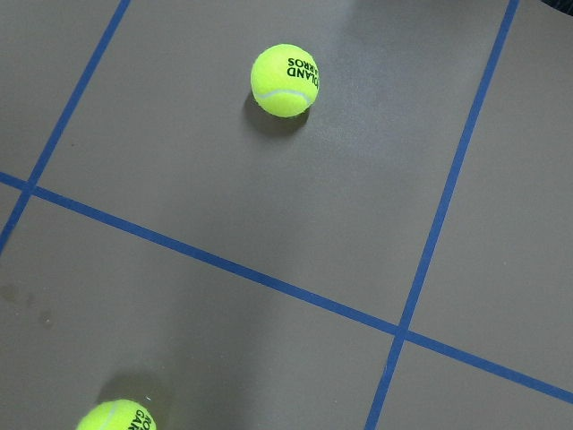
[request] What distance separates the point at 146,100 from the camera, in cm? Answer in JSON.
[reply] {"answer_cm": 43.7}
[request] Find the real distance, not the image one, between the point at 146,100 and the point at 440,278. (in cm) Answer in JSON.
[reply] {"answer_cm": 35.6}
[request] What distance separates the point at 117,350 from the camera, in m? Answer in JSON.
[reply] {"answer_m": 0.397}
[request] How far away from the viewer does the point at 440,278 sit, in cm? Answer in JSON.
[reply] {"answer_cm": 41.7}
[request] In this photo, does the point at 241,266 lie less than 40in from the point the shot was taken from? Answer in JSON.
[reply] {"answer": true}
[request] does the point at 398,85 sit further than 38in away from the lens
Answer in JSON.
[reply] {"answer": false}
